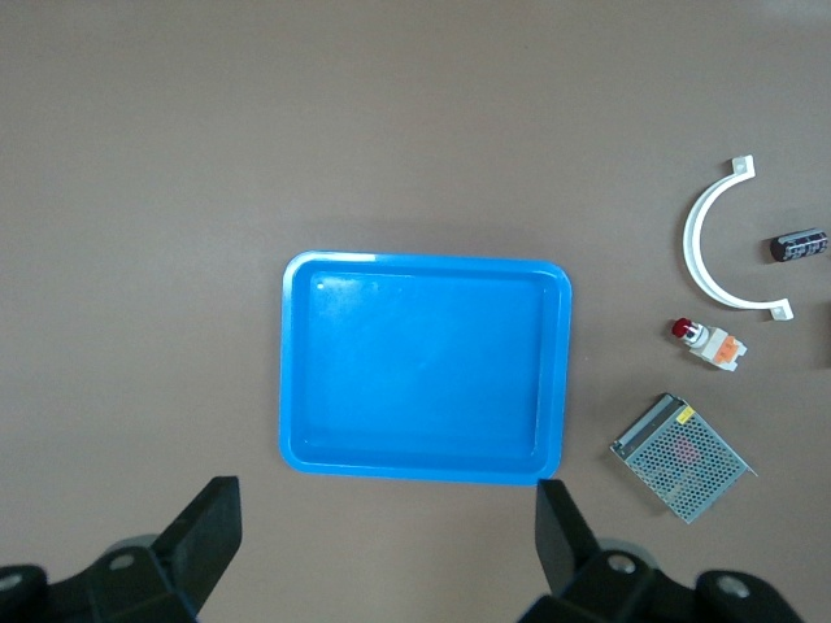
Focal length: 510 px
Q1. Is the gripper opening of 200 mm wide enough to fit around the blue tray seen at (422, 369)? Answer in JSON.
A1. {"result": false}

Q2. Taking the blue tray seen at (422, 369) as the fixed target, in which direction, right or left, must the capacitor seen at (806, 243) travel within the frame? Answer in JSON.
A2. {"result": "left"}

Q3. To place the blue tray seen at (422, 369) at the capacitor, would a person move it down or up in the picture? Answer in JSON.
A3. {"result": "up"}

